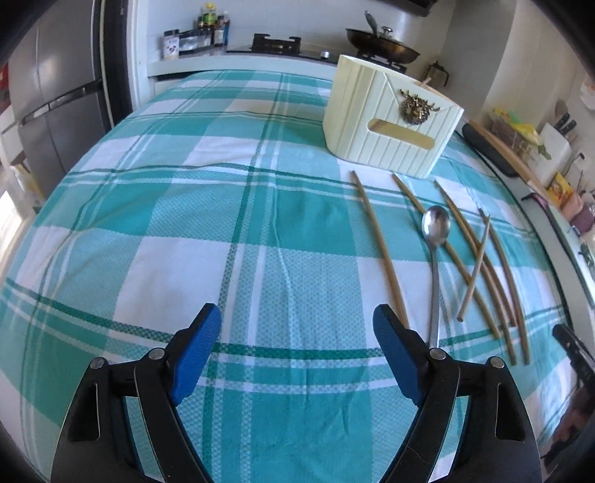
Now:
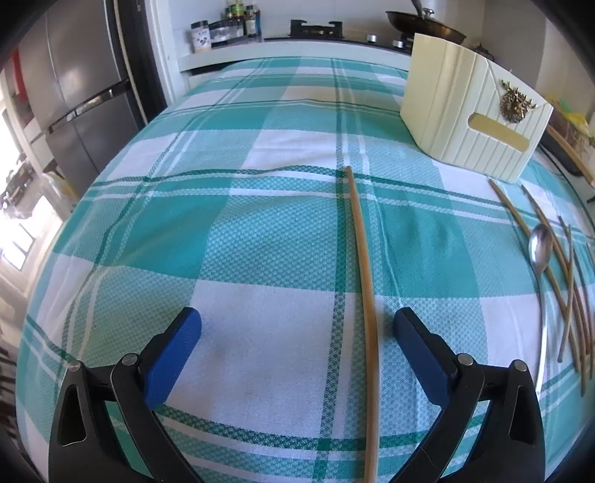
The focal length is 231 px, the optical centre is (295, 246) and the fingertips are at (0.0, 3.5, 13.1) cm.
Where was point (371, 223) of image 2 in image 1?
[267, 201]
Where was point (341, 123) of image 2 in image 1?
[266, 132]
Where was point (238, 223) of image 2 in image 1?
[174, 199]
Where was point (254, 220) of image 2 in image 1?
[185, 198]
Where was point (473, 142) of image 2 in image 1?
[375, 143]
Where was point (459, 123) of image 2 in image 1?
[360, 128]
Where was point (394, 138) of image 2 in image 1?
[309, 142]
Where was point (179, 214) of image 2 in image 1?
[135, 195]
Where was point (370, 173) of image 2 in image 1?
[276, 168]
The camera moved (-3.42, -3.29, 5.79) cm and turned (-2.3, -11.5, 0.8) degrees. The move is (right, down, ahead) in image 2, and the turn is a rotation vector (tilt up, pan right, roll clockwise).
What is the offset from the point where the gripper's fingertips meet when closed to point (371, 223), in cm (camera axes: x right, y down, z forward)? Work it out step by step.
Same point in image 1: (267, 201)
Lens distortion: too large to triangulate
Depth ≈ 14.2 cm
Right of the camera ≈ 4.9 cm
Down from the camera ≈ -1.5 cm
From the fingertips = (right, down, depth) - fingertips = (4.9, -1.5, 14.2) - (0.0, 3.5, 13.1) = (4.9, -5.0, 1.1) cm
Between the fingers? no
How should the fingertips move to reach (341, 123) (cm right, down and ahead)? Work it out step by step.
Same point in image 1: (266, 132)
Lens distortion: too large to triangulate
Depth ≈ 22.2 cm
Right of the camera ≈ 5.0 cm
Down from the camera ≈ -13.3 cm
From the fingertips = (right, down, depth) - fingertips = (5.0, -13.3, 22.2) - (0.0, 3.5, 13.1) = (5.0, -16.8, 9.1) cm
Between the fingers? no
